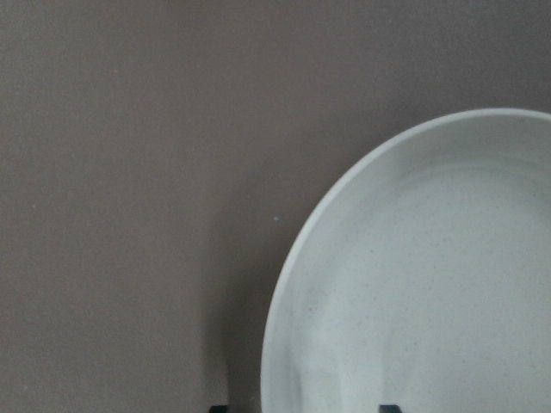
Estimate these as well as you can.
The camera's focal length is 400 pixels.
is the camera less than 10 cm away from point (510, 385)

no

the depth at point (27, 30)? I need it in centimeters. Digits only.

16.2

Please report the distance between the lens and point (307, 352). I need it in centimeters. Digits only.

16.1

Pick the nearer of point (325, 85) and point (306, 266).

point (306, 266)

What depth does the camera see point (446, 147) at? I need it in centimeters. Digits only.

16.6

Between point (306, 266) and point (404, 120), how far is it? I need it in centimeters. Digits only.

8.4

